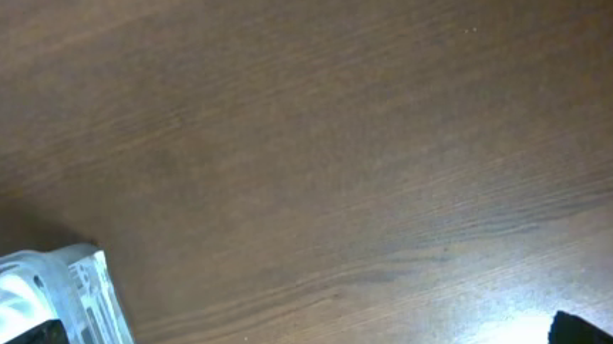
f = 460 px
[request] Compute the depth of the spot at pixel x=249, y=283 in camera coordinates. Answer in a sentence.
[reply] From where the picture was taken, the spot at pixel x=249, y=283 is about 0.386 meters away.
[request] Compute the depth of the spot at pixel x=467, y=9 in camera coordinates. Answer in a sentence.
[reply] From where the picture was taken, the spot at pixel x=467, y=9 is about 0.378 meters away.
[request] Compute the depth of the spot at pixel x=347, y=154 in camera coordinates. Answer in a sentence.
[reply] From where the picture was taken, the spot at pixel x=347, y=154 is about 0.382 meters away.
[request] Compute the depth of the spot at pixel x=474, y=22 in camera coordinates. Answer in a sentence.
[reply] From where the picture was taken, the spot at pixel x=474, y=22 is about 0.378 meters away.
